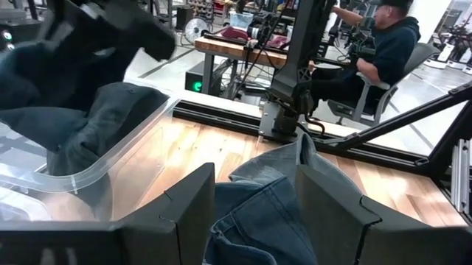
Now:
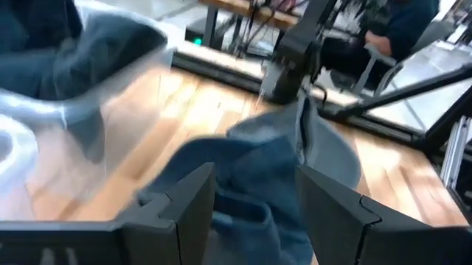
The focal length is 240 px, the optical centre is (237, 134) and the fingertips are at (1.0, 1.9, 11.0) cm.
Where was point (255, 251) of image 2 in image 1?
out of view
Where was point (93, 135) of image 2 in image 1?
[100, 195]
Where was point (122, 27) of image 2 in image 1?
[127, 96]
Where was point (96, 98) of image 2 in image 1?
[104, 164]
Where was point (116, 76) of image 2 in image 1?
[122, 141]
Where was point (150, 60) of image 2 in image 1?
[152, 120]
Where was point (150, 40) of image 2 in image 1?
[152, 102]
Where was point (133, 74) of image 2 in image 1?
[137, 136]
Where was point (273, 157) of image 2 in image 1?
[276, 199]
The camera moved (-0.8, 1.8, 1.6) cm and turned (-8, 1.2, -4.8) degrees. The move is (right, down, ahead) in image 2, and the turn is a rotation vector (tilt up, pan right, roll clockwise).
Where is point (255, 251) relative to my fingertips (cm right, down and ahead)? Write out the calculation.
In image 1: out of view, so can't triangulate
Depth ≈ 21.5 cm
Right of the camera = (x - centre x) · depth / focal length = (255 - 237) · 21.5 / 240 = 1.6 cm
Down from the camera = (y - centre y) · depth / focal length = (251 - 134) · 21.5 / 240 = 10.5 cm
Offset = (right, down, depth) - fingertips = (1.6, 10.5, 21.5) - (1.0, 1.9, 11.0) = (0.6, 8.6, 10.5) cm
If I closed now, would that point be between the fingertips? no
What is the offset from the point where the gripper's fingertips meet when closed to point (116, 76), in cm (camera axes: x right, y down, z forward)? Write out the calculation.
In image 1: (122, 141)
Lens distortion: small
Without the rotation = (122, 141) rotated by (8, -1.2, 4.8) degrees = (116, 97)
Disparity in y = 97 - 76 = 21 px
Pixels from centre = 97 - 134 = -37 px
Depth = (focal length · move down - pixels from centre · move ahead) / disparity = (240 · 1.8 - (-37) · 1.6) / 21 = (432 - (-59.2)) / 21 = 491.2 / 21 = 23.4 cm
Right of the camera ≈ -12.0 cm
Down from the camera ≈ -5.8 cm
Offset = (right, down, depth) - fingertips = (-12.0, -5.8, 23.4) - (1.0, 1.9, 11.0) = (-13.0, -7.7, 12.4) cm
If I closed now, would that point be between the fingertips? no
